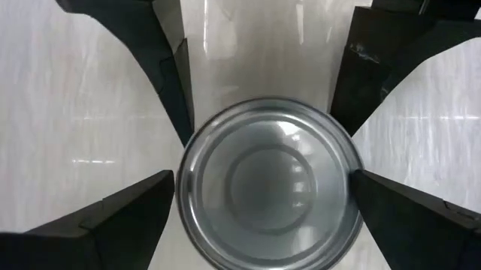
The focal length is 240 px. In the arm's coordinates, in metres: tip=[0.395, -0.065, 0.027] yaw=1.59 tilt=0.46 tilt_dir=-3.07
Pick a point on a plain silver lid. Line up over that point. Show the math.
Plain silver lid: pixel (271, 217)
Going straight down, the gripper lands at: (265, 180)
Offset right in the image ≈ 0.002 m
Offset up in the image ≈ -0.015 m
Image right, in the arm's axes = (cos(yaw), sin(yaw)) = (cos(1.59), sin(1.59)) = (-0.019, 1.000)
Image up, in the arm's axes = (-sin(yaw), cos(yaw)) = (-1.000, -0.019)
Move = offset right * image right + offset up * image up = 0.002 * (-0.019, 1.000) + (-0.015) * (-1.000, -0.019) = (0.015, 0.002) m
New position = tip + move = (0.395, -0.065) + (0.015, 0.002) = (0.410, -0.063) m
Distance to move = sqrt(0.015^2 + 0.002^2) = 0.015 m
Lined up already (within 0.02 m)? 0.015 < 0.02, so yes
